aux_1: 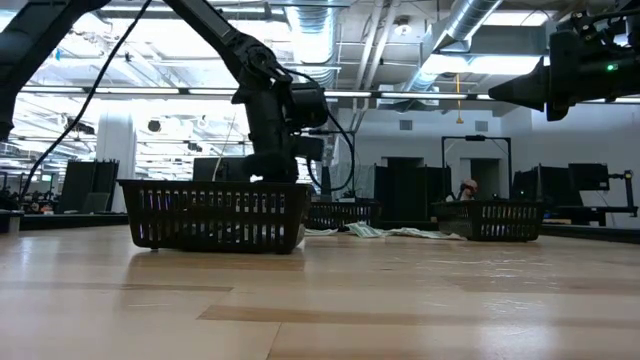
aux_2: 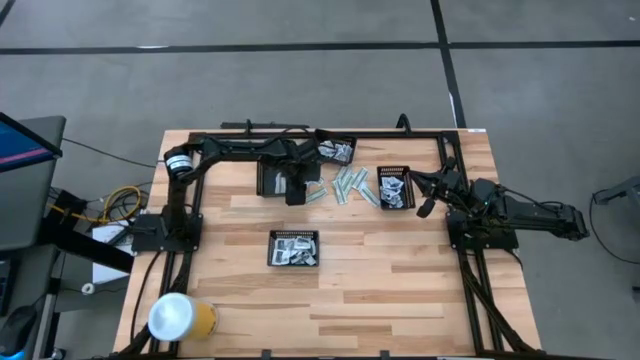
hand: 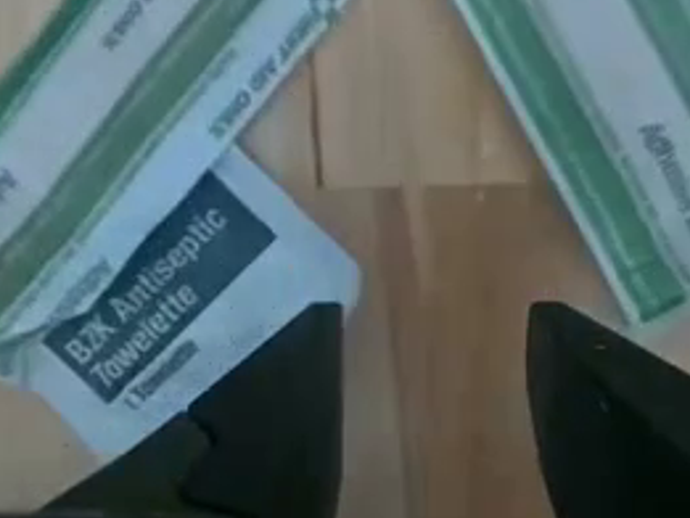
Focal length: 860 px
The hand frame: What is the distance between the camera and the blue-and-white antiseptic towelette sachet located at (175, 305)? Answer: About 12.9 centimetres.
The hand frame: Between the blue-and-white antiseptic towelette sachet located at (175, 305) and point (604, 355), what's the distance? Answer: The distance is about 6.6 centimetres.
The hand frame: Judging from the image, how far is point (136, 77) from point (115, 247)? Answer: Roughly 2.5 centimetres in a straight line.
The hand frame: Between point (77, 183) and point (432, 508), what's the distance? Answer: My estimate is 7.3 centimetres.
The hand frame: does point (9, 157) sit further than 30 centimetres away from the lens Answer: no
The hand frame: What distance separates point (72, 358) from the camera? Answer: Somewhere near 13.3 centimetres.
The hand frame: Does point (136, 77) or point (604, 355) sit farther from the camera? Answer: Point (136, 77), by depth.
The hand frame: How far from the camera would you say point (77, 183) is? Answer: Roughly 12.3 centimetres from the viewpoint.
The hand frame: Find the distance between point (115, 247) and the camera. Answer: The camera is 12.5 centimetres from point (115, 247).
